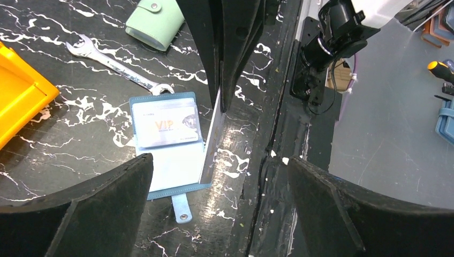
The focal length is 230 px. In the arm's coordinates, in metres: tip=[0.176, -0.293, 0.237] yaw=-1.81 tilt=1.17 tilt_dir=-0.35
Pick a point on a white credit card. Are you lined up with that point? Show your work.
White credit card: pixel (166, 126)
Spot straight below the gripper: (207, 165)
Error right in the picture ≈ -0.030 m
Error up in the picture ≈ 0.079 m
Picture right, in the arm's axes = (cos(yaw), sin(yaw)) = (cos(-1.81), sin(-1.81)) = (-0.237, -0.972)
Picture up, in the arm's axes = (-sin(yaw), cos(yaw)) = (0.972, -0.237)
Move = error right × picture right + error up × picture up = -0.030 × (-0.237, -0.972) + 0.079 × (0.972, -0.237) = (0.084, 0.010) m
New position = tip + move = (0.176, -0.293) + (0.084, 0.010) = (0.260, -0.283) m
Distance to move = √(0.084² + 0.010²) = 0.085 m
Lined up (within 0.02 m)? 0.085 ≥ 0.02, so no
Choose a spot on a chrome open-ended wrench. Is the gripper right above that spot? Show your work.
Chrome open-ended wrench: pixel (85, 51)
Spot straight below the gripper: (207, 165)
Error right in the picture ≈ -0.163 m
Error up in the picture ≈ 0.196 m
Picture right, in the arm's axes = (cos(yaw), sin(yaw)) = (cos(-1.81), sin(-1.81)) = (-0.237, -0.972)
Picture up, in the arm's axes = (-sin(yaw), cos(yaw)) = (0.972, -0.237)
Move = error right × picture right + error up × picture up = -0.163 × (-0.237, -0.972) + 0.196 × (0.972, -0.237) = (0.229, 0.112) m
New position = tip + move = (0.176, -0.293) + (0.229, 0.112) = (0.405, -0.181) m
Distance to move = √(0.229² + 0.112²) = 0.255 m
Lined up (within 0.02 m)? 0.255 ≥ 0.02, so no
